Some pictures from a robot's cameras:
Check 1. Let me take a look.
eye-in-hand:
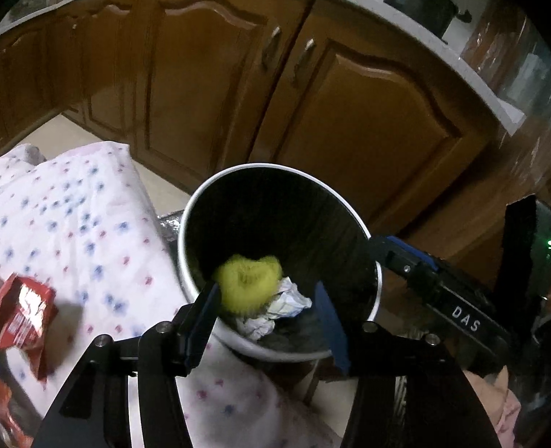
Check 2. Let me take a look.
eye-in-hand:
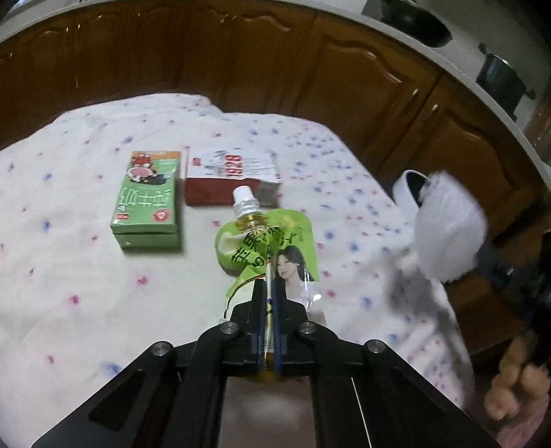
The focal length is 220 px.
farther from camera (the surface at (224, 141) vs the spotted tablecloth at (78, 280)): The surface at (224, 141).
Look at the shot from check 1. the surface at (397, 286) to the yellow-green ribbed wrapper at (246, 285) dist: 54 cm.
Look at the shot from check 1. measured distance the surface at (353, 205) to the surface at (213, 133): 41 cm.
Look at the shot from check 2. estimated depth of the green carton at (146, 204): 14 cm.
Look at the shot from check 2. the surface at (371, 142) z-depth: 64 cm.
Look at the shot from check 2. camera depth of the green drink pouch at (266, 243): 14 cm.
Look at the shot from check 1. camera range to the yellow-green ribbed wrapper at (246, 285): 28 cm.
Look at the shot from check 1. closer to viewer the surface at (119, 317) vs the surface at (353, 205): The surface at (119, 317).
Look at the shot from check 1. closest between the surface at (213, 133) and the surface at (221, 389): The surface at (221, 389).
